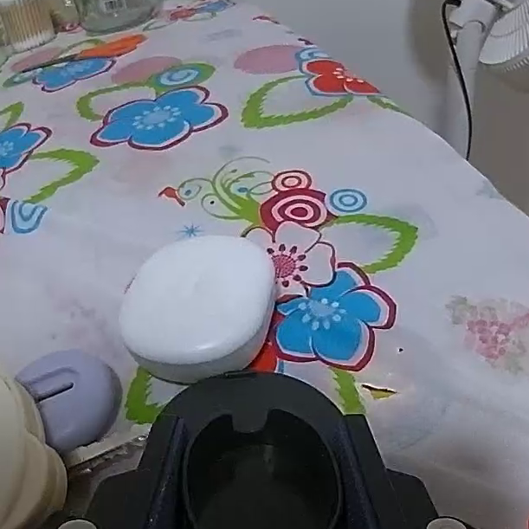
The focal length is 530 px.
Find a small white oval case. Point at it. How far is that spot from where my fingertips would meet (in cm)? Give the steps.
Where the fingertips would meet: pixel (263, 443), depth ≈ 12.9 cm
Small white oval case: pixel (198, 306), depth ≈ 15.4 cm
Forward = object depth - fingertip depth = 15.4 - 12.9 = 2.5 cm
Right of the fingertips ≈ -1.9 cm
Down from the fingertips ≈ -3.3 cm
Straight-line distance = √(forward² + right² + down²) = √(2.5² + (-1.9)² + (-3.3)²) = 4.6 cm
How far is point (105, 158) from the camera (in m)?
0.268
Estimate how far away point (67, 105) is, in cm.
34.4
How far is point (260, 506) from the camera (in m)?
0.113
